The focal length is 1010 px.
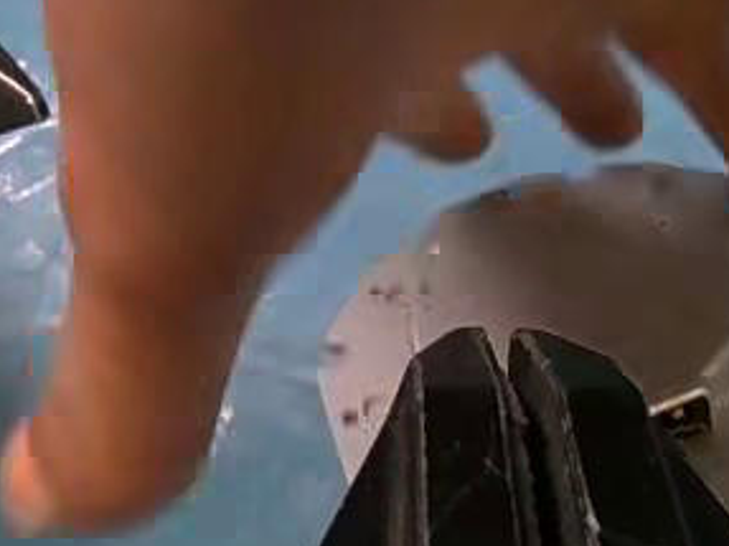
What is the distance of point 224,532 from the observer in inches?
8.81

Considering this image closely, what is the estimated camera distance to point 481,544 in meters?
0.064

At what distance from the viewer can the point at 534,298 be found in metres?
0.159

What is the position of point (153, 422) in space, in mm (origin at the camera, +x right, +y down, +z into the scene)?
(-23, 17, 113)

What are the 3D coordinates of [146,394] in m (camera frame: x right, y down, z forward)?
(-0.024, 0.014, 0.110)

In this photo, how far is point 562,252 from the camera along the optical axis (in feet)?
0.536

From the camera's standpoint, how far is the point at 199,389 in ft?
0.368

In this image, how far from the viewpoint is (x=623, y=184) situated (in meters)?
0.171

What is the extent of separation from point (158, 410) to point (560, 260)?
76mm

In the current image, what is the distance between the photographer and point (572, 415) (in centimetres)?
7.4

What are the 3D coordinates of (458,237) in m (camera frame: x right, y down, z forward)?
(0.017, -0.006, 0.177)

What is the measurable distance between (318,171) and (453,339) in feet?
0.070

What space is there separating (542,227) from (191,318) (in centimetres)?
8.2

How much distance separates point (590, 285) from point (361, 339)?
0.134ft

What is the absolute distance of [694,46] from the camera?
148 millimetres

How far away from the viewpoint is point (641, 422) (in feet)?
0.242

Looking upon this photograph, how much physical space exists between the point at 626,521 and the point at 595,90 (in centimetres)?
14.0
